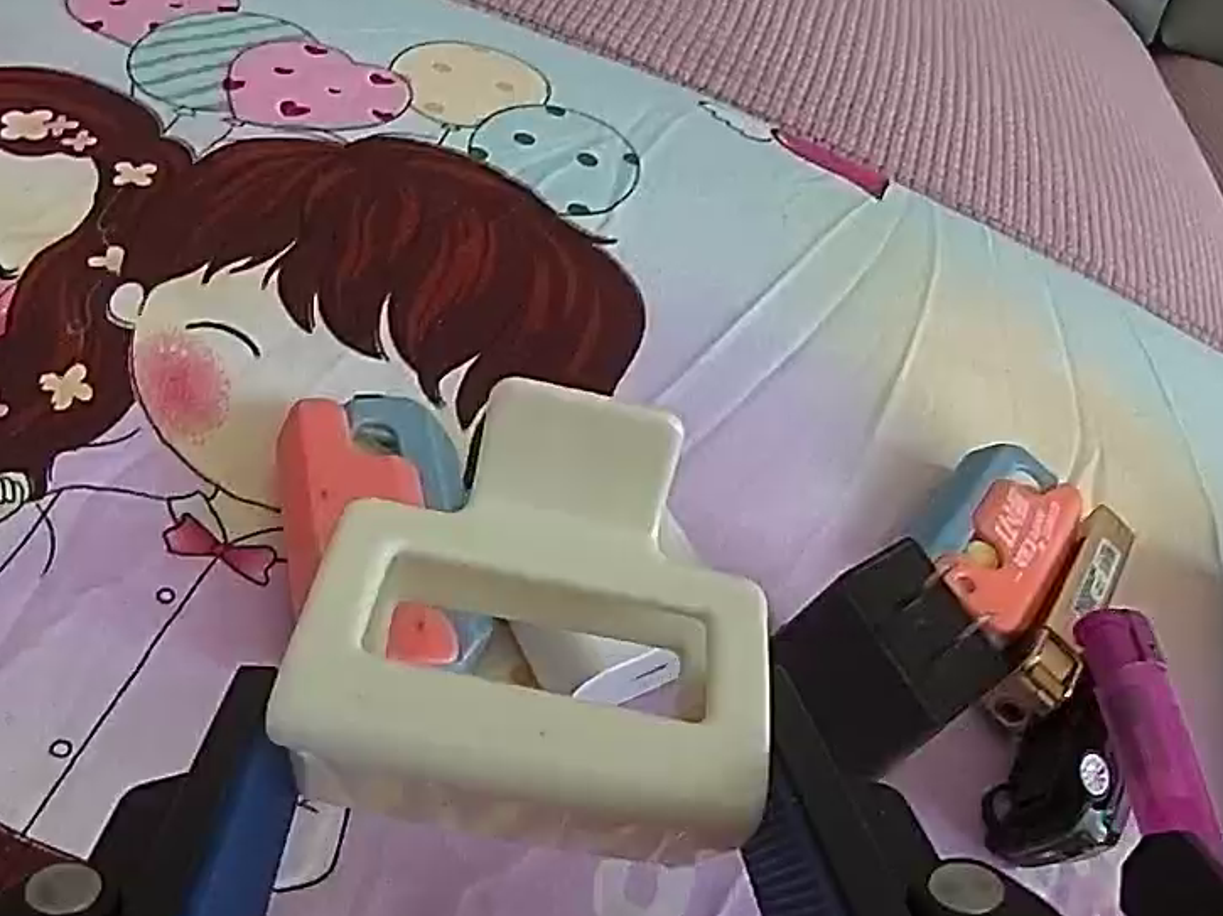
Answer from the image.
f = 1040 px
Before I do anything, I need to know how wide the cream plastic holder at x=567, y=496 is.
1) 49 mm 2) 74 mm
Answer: 1
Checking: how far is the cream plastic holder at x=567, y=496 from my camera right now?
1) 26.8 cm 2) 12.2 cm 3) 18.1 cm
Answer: 2
